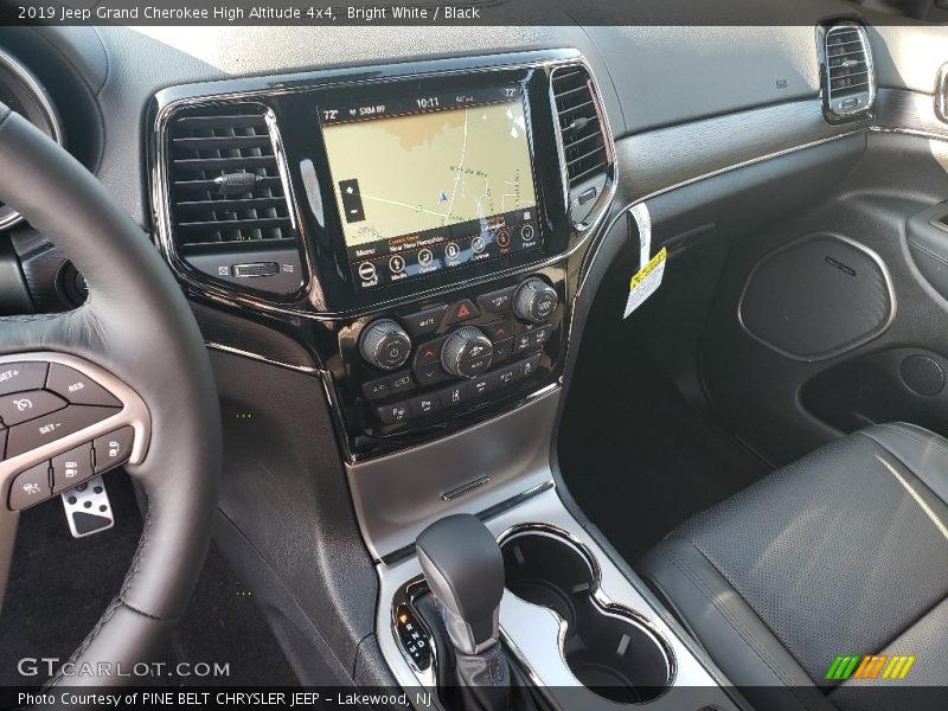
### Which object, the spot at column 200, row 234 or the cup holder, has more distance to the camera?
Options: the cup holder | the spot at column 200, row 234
the cup holder

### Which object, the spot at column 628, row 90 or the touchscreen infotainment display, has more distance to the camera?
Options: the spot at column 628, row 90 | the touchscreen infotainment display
the spot at column 628, row 90

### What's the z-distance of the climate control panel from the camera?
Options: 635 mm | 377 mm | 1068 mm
1068 mm

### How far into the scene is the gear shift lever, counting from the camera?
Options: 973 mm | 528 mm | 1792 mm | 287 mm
973 mm

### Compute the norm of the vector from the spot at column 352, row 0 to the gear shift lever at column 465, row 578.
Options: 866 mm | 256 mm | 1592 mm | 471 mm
471 mm

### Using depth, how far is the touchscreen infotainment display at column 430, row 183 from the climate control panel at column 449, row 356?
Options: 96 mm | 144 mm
144 mm

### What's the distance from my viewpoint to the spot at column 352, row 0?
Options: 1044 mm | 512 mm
1044 mm

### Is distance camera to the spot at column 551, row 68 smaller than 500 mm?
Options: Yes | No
No

